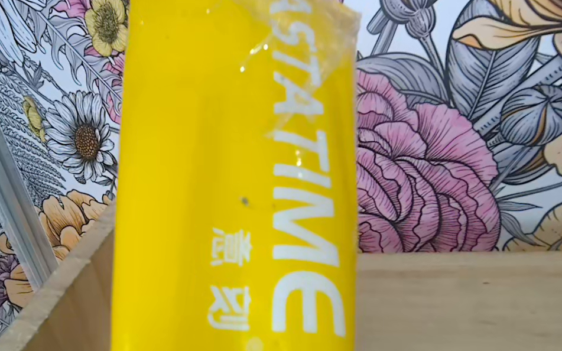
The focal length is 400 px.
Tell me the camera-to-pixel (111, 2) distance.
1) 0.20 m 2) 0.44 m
2
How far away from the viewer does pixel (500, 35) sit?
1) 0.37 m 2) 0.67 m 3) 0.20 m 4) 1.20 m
1
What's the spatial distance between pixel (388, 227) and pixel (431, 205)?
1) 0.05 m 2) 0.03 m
1
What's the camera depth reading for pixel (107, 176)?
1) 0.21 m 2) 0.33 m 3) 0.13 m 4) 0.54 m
4
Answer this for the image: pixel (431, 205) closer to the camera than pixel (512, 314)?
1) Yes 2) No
2
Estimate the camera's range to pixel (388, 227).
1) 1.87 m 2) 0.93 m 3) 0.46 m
3
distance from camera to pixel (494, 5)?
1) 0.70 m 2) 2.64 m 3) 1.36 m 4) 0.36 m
4
